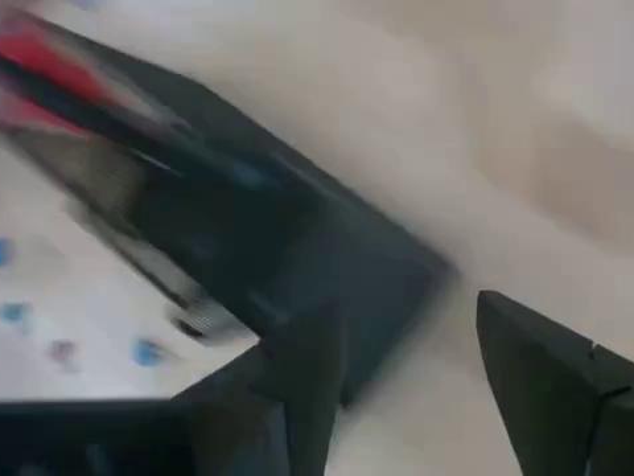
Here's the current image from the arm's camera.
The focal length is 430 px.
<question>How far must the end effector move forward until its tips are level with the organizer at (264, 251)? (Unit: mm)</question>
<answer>129</answer>
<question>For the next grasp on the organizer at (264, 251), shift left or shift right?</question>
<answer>left</answer>
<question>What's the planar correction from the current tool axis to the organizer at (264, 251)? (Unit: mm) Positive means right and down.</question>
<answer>-76, 38</answer>
